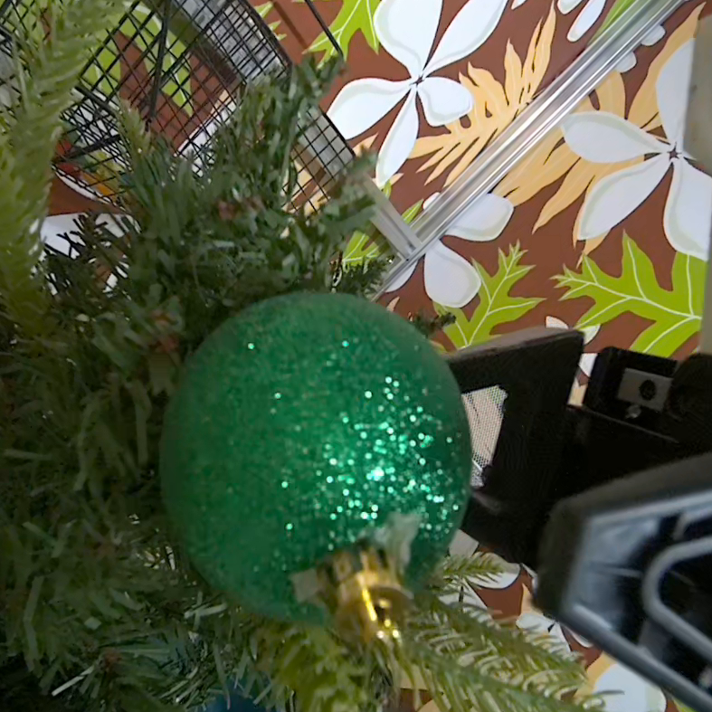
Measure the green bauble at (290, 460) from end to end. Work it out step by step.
Actual span ≈ 5.5 cm
Endpoints: (166, 505), (461, 400)
Apparent span = √((461 - 166)² + (505 - 400)²) = 313 px
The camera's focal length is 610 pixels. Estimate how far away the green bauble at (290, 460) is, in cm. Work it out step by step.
Depth = focal length · actual span / apparent span = 610 · 5.5 / 313 = 10.7 cm
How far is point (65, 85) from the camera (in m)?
0.15
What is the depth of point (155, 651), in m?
0.19
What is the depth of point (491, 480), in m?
0.18
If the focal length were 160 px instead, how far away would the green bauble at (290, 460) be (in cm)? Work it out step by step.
Depth = focal length · actual span / apparent span = 160 · 5.5 / 313 = 2.8 cm
